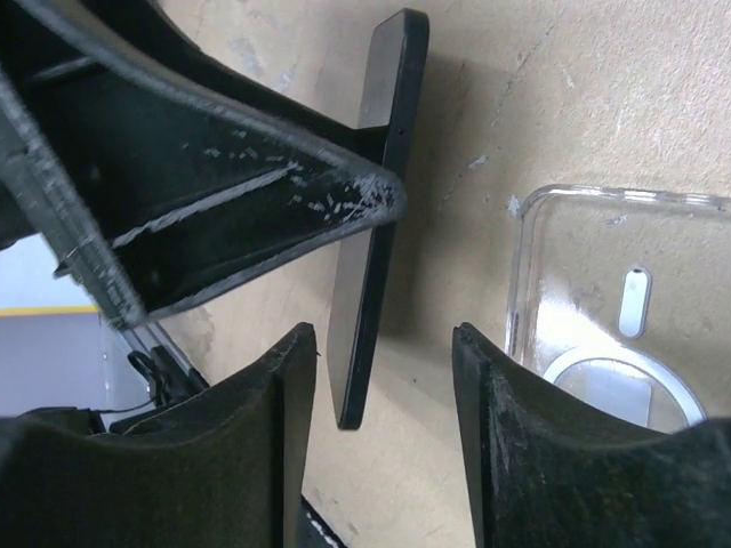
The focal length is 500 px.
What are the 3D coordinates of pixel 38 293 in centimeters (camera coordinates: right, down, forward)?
(-26.1, 1.6, 40.5)

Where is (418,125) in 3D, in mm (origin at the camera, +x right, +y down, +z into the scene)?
(22, -60, 199)

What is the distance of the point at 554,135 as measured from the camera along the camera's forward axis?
0.515 ft

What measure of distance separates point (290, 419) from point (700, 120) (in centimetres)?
12.7

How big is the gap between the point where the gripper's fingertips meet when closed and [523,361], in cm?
6.2

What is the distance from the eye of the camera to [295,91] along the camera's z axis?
0.260 metres

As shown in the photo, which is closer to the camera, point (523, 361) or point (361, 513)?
point (523, 361)

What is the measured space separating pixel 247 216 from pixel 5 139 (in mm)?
55

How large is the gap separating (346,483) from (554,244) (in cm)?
19.4

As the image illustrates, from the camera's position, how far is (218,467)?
0.203ft

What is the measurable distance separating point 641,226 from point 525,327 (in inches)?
2.11

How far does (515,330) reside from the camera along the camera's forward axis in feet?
0.591

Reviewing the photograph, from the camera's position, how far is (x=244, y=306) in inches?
13.57

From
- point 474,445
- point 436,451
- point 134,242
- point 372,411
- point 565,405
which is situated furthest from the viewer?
point 372,411

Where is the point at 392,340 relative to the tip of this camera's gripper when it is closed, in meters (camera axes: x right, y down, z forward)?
(0.007, 0.014, 0.084)

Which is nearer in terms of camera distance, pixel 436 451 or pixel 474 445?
pixel 474 445

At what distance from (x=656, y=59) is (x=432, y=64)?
8.2cm

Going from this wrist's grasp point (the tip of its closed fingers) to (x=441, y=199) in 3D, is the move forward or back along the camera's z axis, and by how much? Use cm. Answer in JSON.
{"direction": "forward", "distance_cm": 4.8}

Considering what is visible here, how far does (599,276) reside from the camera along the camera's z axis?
0.502 ft

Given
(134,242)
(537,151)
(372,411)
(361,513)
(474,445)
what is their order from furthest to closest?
(361,513)
(372,411)
(537,151)
(134,242)
(474,445)

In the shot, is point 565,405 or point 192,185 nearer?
point 565,405

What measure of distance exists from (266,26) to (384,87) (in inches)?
5.78

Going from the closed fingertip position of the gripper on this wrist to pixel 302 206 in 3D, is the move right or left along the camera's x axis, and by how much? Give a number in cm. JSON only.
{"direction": "left", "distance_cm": 2.3}

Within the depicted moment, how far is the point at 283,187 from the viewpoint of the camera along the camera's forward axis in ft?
0.450

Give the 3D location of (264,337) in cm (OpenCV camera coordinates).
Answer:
(-6.6, 4.2, 33.1)

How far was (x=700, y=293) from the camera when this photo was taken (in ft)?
0.431

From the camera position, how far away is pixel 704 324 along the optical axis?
0.132 meters
